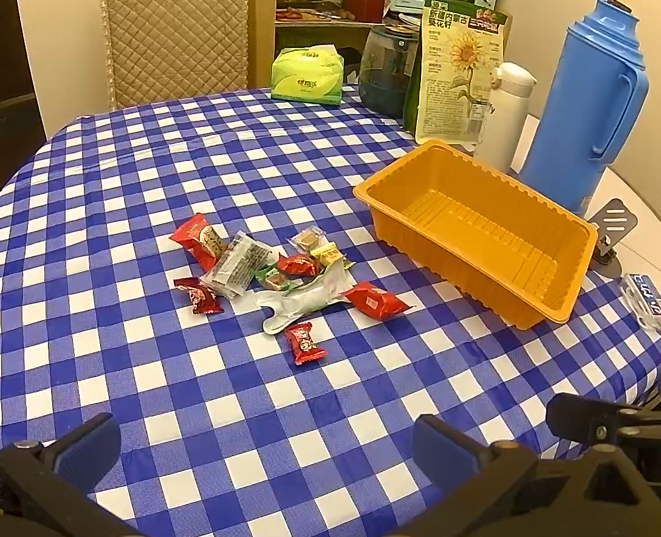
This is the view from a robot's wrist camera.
Query: Can you tell how far pixel column 48, row 103 is from the camera? Tell me briefly.
Result: 1.335 m or so.
Query: In three-dimensional space, how far apart are pixel column 358, row 433 and pixel column 261, row 197? Tell me briefly.
Result: Just about 0.345 m.
Query: How far is the blue-and-white checked tablecloth at column 155, row 179 from me, looking through this camera? Tell me briefly.
Result: 0.602 m from the camera.
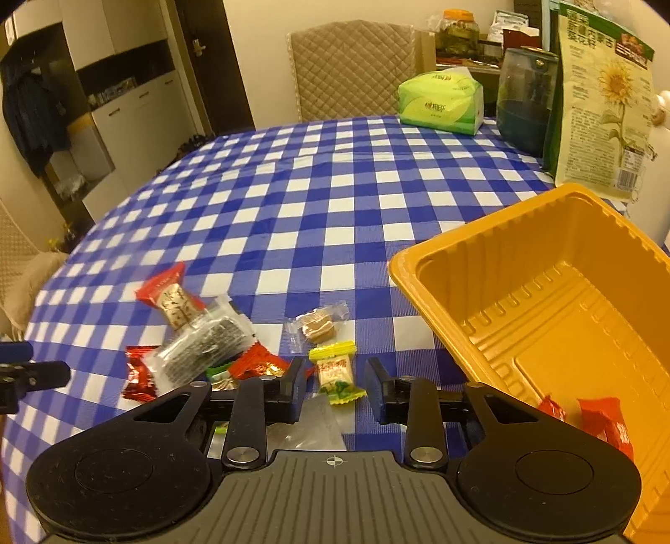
Query: Can you tell how far the orange tray at column 544, row 317 is from the camera? Tell me briefly.
Result: 0.204 m or so.
Query: In three-dimensional space, how far apart are the orange tray at column 544, row 317 and the yellow-green candy at column 335, row 372? Tell me briefly.
Result: Just about 0.167 m.
Query: How far is pixel column 480, row 334 from me, looking through this camera? Tell me briefly.
Result: 0.206 m from the camera.
